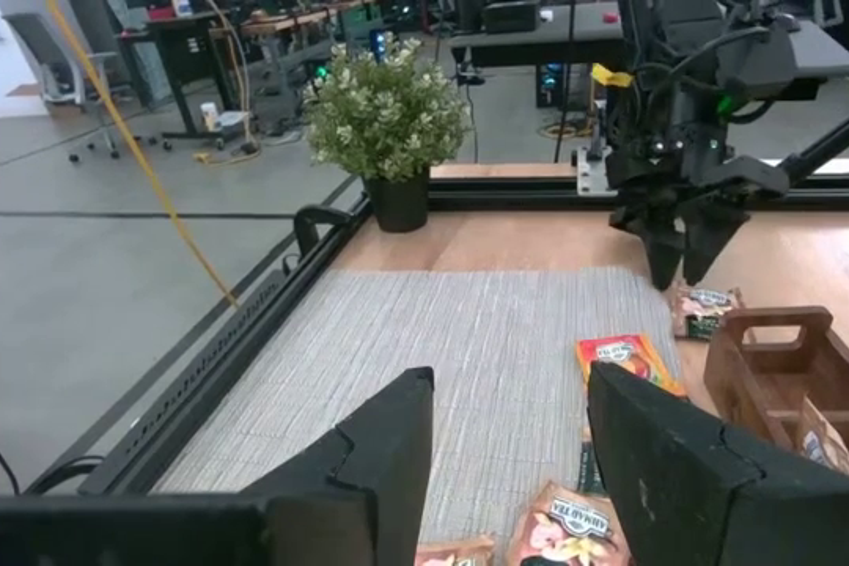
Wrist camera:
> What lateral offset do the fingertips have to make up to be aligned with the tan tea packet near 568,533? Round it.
Right: 5 centimetres.
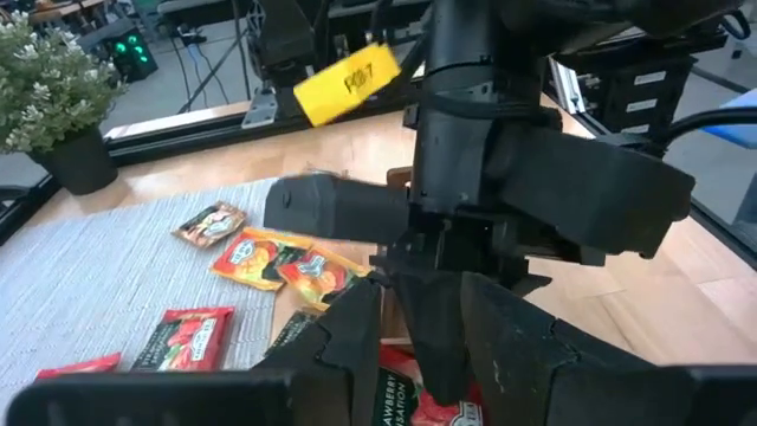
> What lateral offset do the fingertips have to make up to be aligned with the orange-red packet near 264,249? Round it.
Left: 12 centimetres.
